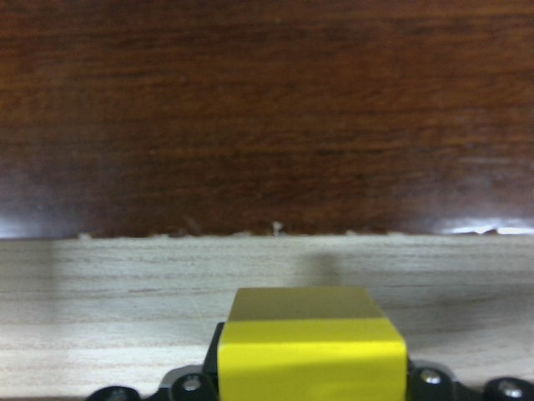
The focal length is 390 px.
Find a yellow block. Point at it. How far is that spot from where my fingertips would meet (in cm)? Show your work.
Where the fingertips would meet: pixel (299, 340), depth ≈ 16.0 cm
Yellow block: pixel (321, 342), depth ≈ 10.2 cm
Ahead = object depth - fingertip depth = 10.2 - 16.0 = -5.8 cm
Right of the fingertips ≈ 0.2 cm
Down from the fingertips ≈ -2.1 cm
Distance = sqrt(ahead^2 + right^2 + down^2) = sqrt((-5.8)^2 + 0.2^2 + (-2.1)^2) = 6.2 cm
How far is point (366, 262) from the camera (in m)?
0.170
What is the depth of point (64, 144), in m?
0.088
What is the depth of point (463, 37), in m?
0.088
